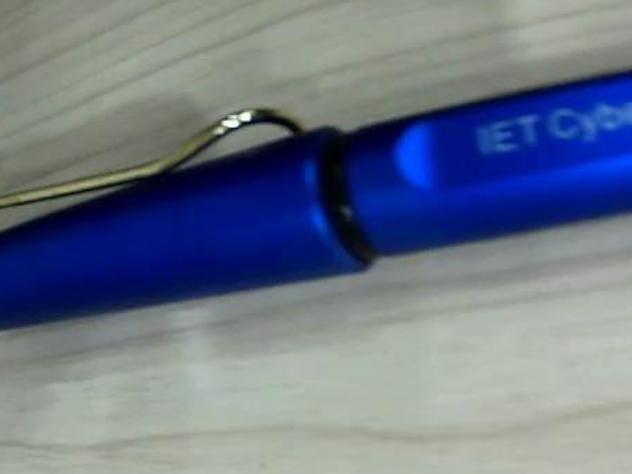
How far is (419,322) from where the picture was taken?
71mm

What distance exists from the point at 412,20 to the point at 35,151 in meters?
0.06

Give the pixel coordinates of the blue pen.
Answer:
(297, 211)

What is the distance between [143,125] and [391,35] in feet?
0.11

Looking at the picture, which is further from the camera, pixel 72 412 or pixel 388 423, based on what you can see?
pixel 72 412

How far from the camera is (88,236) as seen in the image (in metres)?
0.08

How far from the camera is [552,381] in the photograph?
0.207ft

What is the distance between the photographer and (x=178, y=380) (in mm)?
83

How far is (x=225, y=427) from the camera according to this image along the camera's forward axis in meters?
0.08

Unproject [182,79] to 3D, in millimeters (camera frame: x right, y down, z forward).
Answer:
(-16, -19, 95)

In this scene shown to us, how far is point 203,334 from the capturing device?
8.2 centimetres

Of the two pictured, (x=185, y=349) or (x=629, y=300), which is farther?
(x=185, y=349)

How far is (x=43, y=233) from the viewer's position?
0.278ft

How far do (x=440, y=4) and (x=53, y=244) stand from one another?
47 mm

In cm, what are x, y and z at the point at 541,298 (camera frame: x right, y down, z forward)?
(1.8, 0.5, 6.5)

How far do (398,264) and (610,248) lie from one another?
0.02 m

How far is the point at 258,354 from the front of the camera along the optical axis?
3.08 inches

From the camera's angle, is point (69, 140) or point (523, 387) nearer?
point (523, 387)
